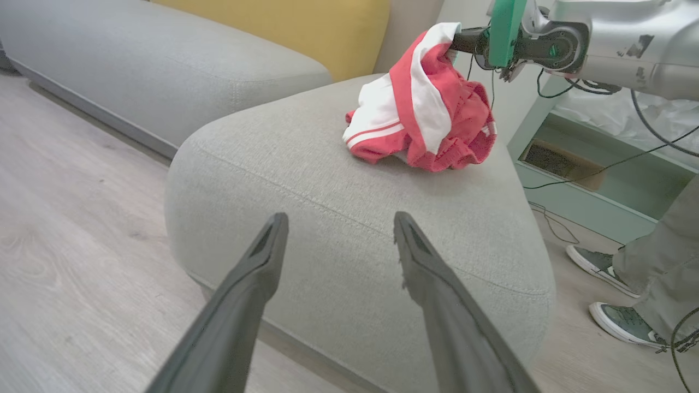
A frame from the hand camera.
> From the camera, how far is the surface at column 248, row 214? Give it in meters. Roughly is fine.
0.33
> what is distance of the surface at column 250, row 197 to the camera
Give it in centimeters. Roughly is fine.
33
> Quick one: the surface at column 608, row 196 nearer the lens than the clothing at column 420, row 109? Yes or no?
No
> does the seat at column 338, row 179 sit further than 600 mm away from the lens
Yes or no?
No
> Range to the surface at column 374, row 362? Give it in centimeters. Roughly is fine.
35
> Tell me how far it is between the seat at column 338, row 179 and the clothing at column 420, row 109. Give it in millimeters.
128
